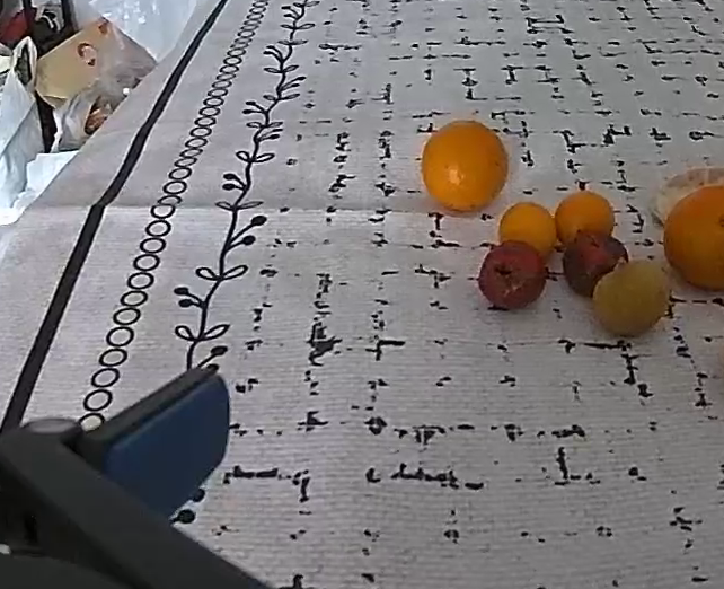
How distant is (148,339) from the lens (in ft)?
1.011

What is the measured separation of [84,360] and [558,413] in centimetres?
17.0

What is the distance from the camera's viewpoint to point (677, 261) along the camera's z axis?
30.6 centimetres

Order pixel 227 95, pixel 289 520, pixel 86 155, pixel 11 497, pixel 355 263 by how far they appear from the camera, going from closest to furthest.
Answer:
pixel 11 497 → pixel 289 520 → pixel 355 263 → pixel 86 155 → pixel 227 95

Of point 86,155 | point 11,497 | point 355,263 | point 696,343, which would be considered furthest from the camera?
point 86,155

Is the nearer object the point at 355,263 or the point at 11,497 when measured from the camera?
the point at 11,497

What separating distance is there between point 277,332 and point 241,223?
0.232ft

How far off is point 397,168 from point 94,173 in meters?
0.153

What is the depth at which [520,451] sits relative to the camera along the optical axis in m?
0.258

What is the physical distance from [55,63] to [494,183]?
5.266 feet

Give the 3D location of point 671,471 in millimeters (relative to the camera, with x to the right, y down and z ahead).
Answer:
(94, 57, 246)

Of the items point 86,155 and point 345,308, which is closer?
point 345,308

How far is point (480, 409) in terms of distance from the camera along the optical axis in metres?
0.271

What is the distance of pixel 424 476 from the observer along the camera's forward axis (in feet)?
0.825

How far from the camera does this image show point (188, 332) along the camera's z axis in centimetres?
31.0

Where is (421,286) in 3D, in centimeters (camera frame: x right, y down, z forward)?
(2.3, -0.3, 32.2)

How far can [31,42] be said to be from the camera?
5.397 ft

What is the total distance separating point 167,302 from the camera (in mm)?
323

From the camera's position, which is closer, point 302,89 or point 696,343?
point 696,343

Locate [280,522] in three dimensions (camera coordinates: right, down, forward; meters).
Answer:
(-0.025, 0.067, 0.240)

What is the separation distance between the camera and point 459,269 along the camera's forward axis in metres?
0.332

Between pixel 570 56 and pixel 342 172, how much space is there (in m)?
0.183

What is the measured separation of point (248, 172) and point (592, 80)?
19.9 centimetres
